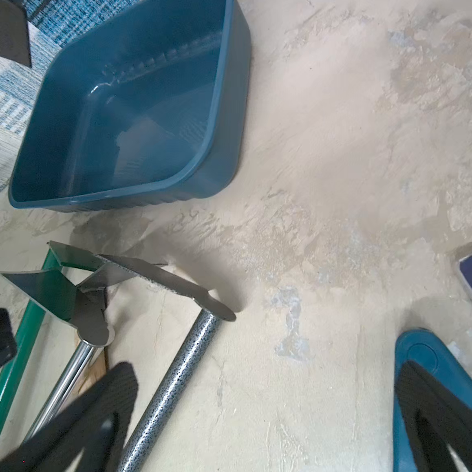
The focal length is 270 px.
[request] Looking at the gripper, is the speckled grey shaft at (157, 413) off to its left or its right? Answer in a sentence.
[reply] Compared with the jaws, the speckled grey shaft at (157, 413) is off to the left.
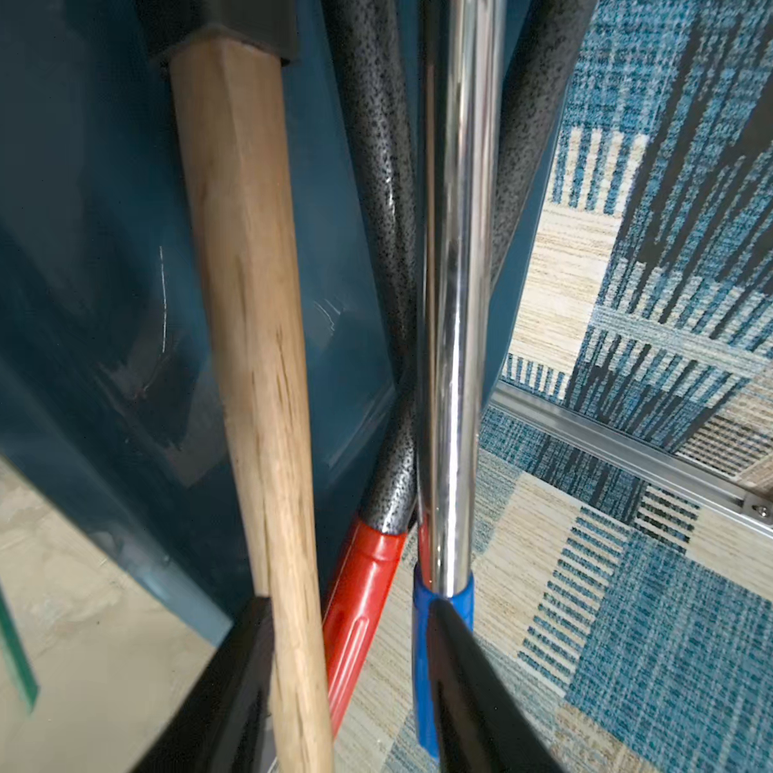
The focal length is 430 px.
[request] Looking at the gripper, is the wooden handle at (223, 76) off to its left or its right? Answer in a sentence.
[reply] Compared with the jaws, the wooden handle at (223, 76) is off to the left.
